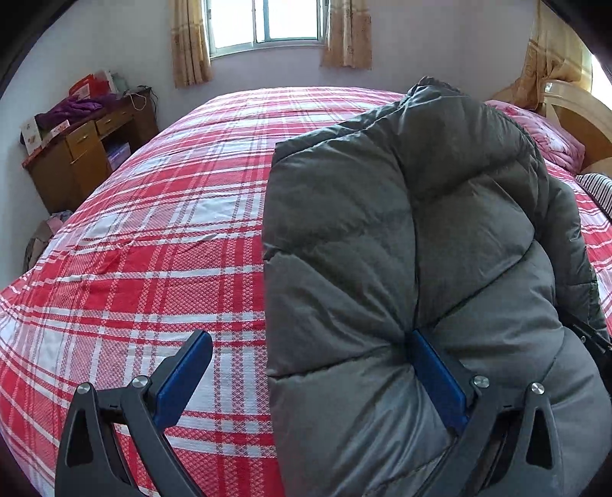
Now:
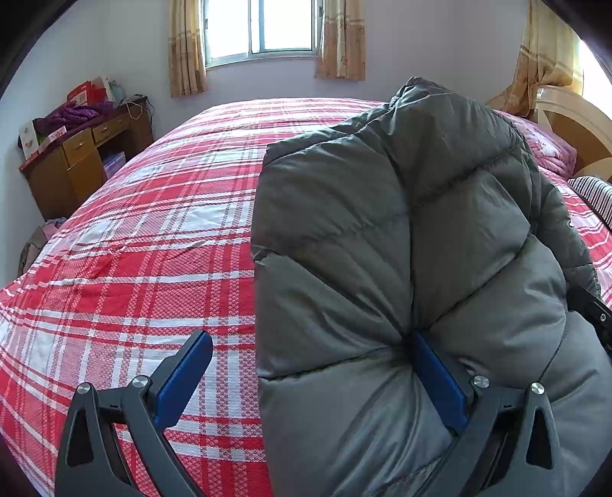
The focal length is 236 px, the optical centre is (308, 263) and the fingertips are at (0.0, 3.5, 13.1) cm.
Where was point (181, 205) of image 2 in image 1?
[189, 197]
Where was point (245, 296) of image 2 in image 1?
[259, 291]
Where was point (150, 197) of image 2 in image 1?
[157, 189]
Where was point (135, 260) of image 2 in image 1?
[144, 255]
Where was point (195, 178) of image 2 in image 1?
[203, 169]
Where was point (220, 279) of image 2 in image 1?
[232, 273]
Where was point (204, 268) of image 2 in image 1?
[215, 263]
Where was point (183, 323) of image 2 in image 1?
[196, 319]
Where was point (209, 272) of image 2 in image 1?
[221, 267]
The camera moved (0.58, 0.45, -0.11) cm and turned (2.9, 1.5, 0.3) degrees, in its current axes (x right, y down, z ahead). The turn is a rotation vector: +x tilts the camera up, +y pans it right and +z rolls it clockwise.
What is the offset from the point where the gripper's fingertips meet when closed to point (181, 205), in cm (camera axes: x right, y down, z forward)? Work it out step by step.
Same point in image 1: (189, 197)
Lens distortion: too large to triangulate
Depth by eye ≈ 23.3 cm
Right of the camera ≈ -14.4 cm
Down from the camera ≈ -6.5 cm
Offset = (right, down, depth) − fingertips = (-14.4, -6.5, 23.3) − (0.0, 3.5, 13.1) = (-14.4, -10.0, 10.2) cm
If I closed now, would that point be between the fingertips? no
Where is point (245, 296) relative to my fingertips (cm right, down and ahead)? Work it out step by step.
Same point in image 1: (259, 291)
Lens distortion: small
With the camera's turn undone = (259, 291) rotated by (-2.9, -1.5, -0.3) degrees = (252, 304)
Parallax in y = 304 − 296 = 8 px, too small to triangulate
Depth by eye ≈ 15.9 cm
Right of the camera ≈ -4.4 cm
Down from the camera ≈ 2.3 cm
Offset = (right, down, depth) − fingertips = (-4.4, 2.3, 15.9) − (0.0, 3.5, 13.1) = (-4.4, -1.2, 2.8) cm
If I closed now, would that point be between the fingertips? no
